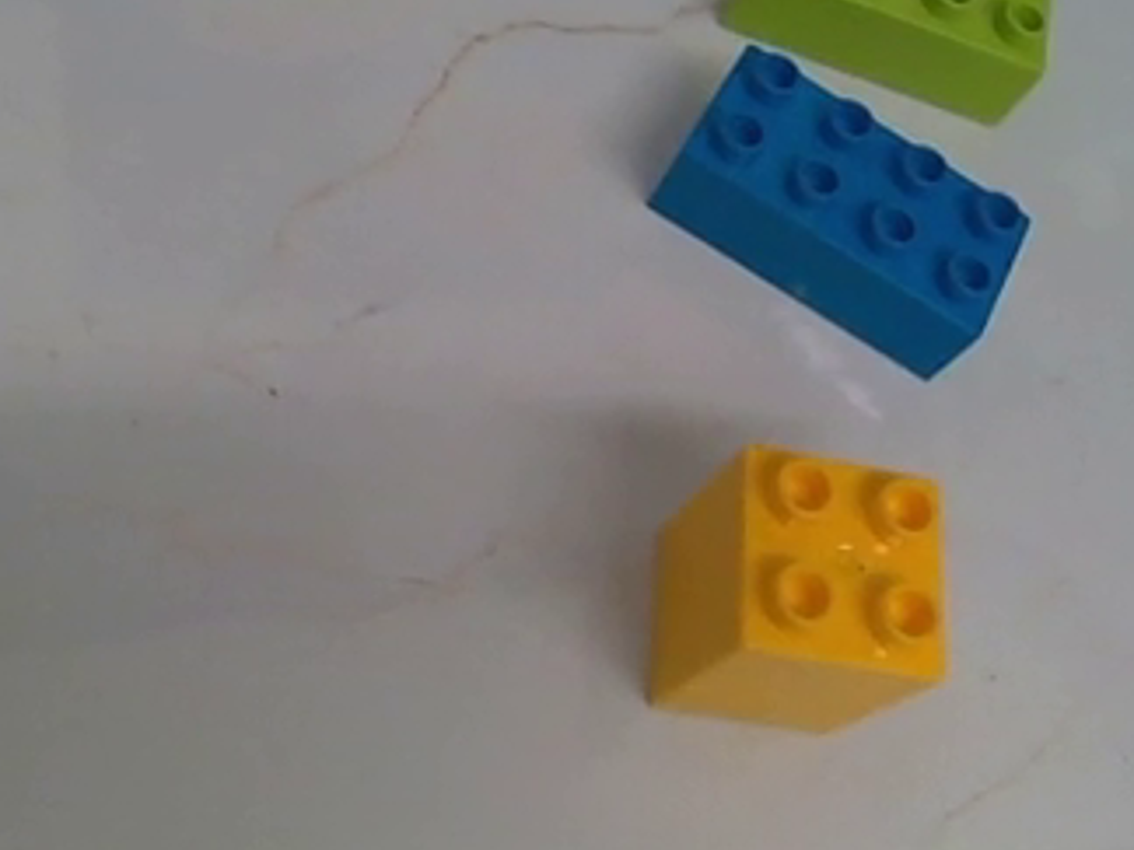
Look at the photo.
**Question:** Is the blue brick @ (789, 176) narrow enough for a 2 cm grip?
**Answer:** No

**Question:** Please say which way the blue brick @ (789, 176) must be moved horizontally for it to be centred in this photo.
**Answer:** Left

